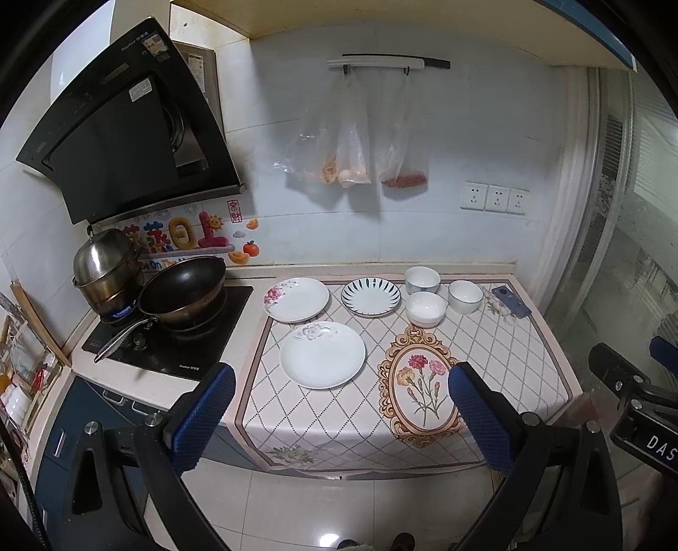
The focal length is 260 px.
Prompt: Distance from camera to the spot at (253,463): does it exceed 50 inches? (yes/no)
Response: No

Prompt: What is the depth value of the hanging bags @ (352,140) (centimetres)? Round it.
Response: 59

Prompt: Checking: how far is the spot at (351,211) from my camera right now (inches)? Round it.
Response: 32

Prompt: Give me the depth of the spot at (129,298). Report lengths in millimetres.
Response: 740

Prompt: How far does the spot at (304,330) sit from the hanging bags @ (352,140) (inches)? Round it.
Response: 21

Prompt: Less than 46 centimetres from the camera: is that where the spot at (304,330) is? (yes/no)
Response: No

